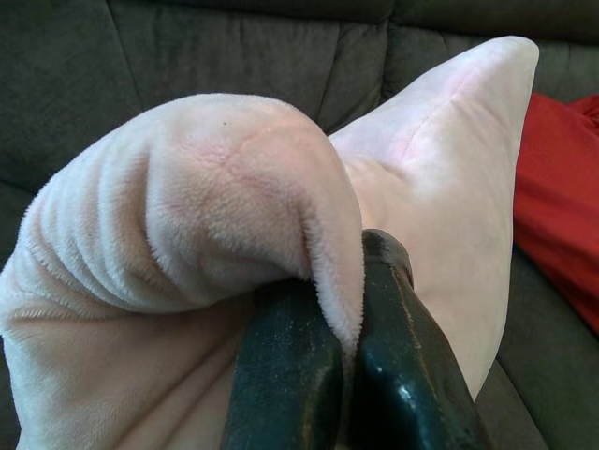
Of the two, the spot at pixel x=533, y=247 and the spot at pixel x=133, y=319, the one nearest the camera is the spot at pixel x=133, y=319.
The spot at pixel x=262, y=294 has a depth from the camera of 7cm.
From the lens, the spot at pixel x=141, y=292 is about 7cm away.
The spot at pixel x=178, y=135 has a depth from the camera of 6cm.
